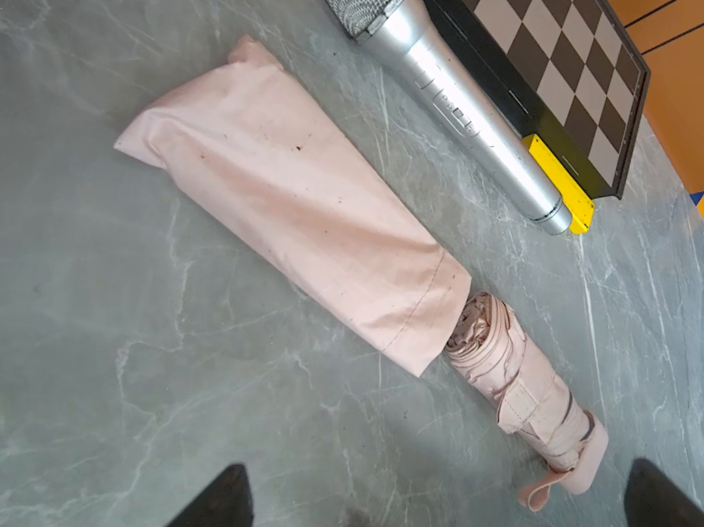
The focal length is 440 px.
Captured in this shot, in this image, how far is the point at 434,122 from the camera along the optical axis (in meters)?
0.305

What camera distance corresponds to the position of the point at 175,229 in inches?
9.01

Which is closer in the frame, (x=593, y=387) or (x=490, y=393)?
(x=490, y=393)

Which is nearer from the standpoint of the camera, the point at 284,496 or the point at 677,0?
the point at 284,496

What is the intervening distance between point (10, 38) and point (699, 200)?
2.219 ft

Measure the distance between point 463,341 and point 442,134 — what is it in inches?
5.42

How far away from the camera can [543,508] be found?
1.045 feet

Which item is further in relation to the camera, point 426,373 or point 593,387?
point 593,387

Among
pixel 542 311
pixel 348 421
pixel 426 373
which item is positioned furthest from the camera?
pixel 542 311

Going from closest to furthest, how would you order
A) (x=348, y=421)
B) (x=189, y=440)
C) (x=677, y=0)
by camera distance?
(x=189, y=440) → (x=348, y=421) → (x=677, y=0)

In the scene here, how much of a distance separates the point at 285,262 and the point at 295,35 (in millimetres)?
129

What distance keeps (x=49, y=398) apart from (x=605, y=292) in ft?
1.294

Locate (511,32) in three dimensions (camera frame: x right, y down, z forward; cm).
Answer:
(11.5, -15.7, 29.6)

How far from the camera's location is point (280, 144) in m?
0.229

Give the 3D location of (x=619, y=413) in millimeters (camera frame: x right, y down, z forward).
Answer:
(243, 129, 373)

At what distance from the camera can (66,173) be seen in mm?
213

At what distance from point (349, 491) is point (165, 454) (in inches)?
3.69

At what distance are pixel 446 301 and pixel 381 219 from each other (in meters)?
0.058

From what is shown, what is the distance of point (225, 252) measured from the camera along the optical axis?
23.7cm

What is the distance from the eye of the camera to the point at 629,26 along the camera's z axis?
420mm

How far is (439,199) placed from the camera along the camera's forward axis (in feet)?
0.988

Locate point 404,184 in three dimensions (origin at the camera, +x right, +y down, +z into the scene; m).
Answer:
(0.036, -0.049, 0.289)

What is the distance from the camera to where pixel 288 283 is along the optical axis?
249 millimetres
